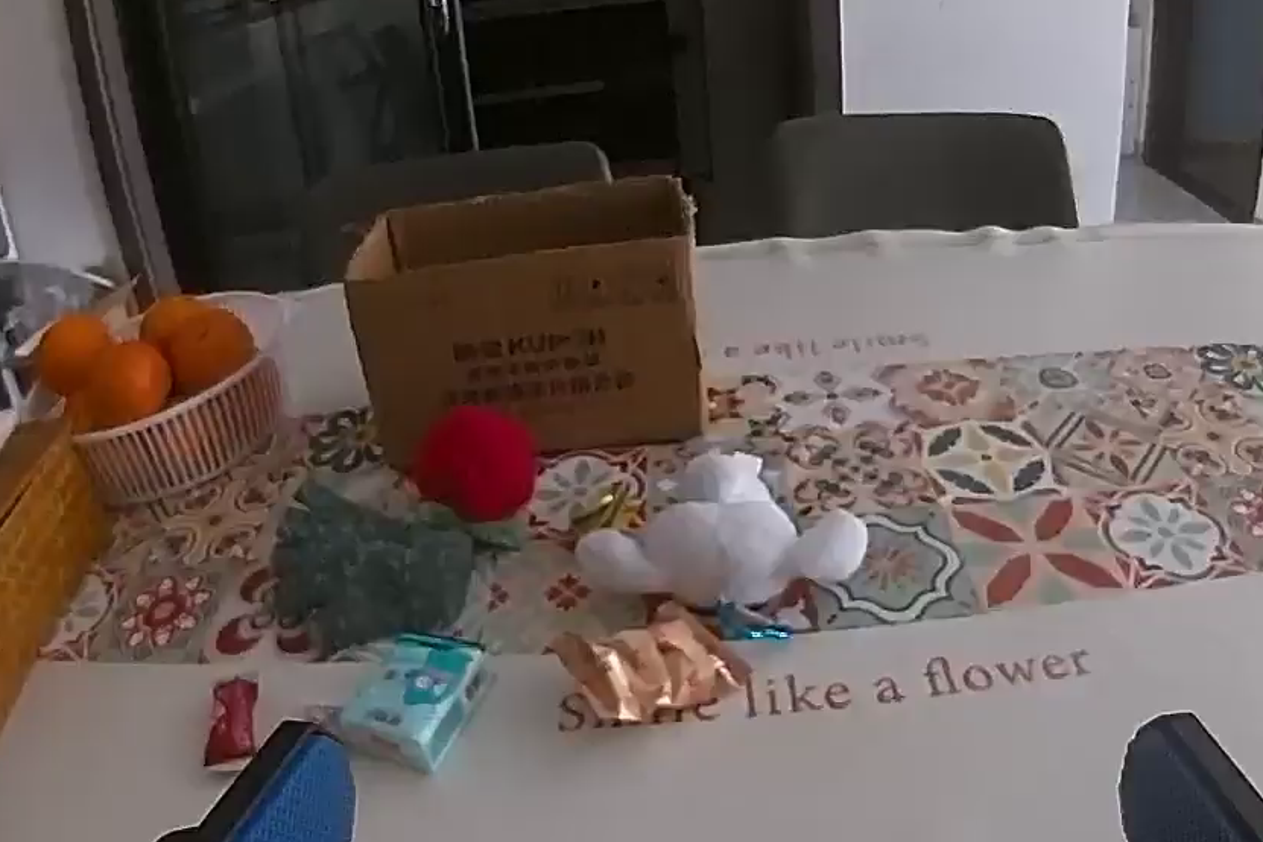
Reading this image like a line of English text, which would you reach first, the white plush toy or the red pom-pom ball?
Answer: The red pom-pom ball
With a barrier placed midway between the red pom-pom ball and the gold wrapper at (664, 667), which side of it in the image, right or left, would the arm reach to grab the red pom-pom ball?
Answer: Left
